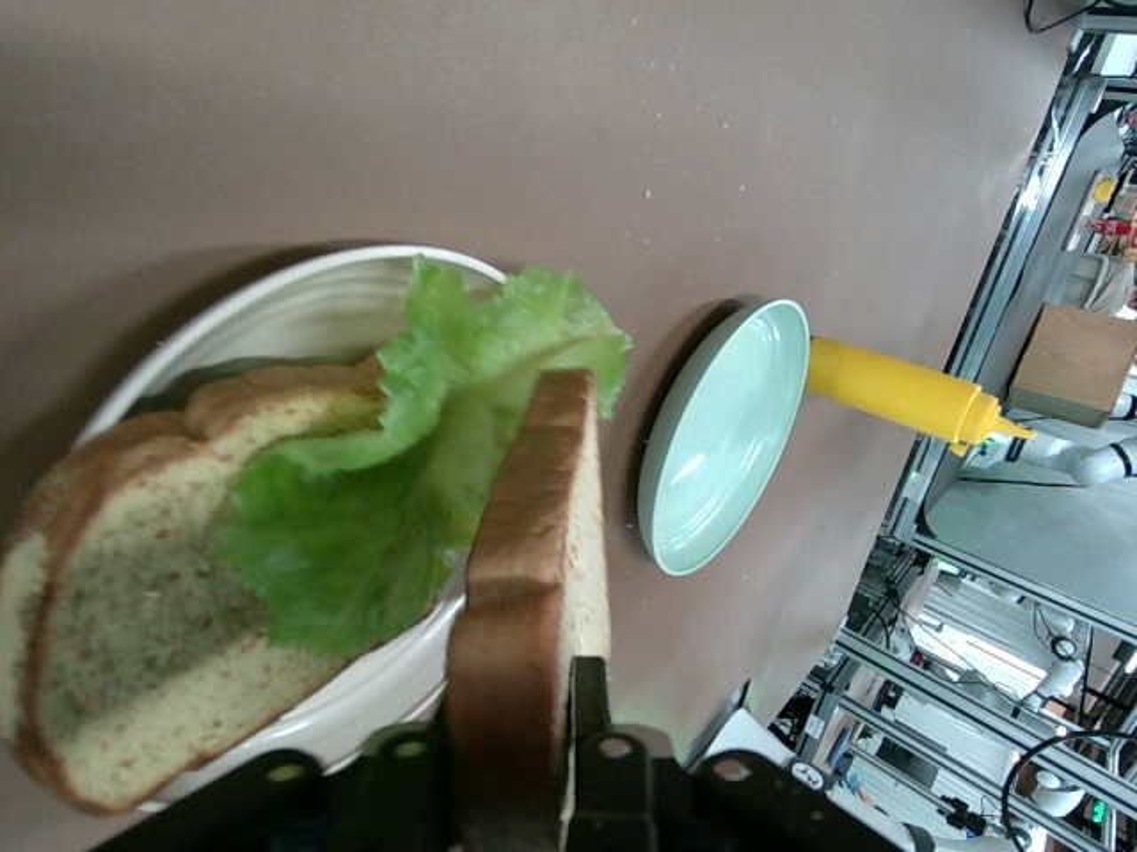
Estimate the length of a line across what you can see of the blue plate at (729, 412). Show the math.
Physical span ≈ 19.1 cm
Opposite edges: (663, 569), (775, 302)
Span in pixels = √((775 − 663)² + (569 − 302)²) = 290 px
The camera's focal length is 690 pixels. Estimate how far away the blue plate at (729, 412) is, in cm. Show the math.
Depth = focal length × physical span ÷ span in pixels = 690 × 19.1 ÷ 290 = 45.4 cm
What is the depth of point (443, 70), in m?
0.218
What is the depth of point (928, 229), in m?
0.796
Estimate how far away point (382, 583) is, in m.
0.207
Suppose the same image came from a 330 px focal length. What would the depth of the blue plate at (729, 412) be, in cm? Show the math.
Depth = focal length × physical span ÷ span in pixels = 330 × 19.1 ÷ 290 = 21.7 cm
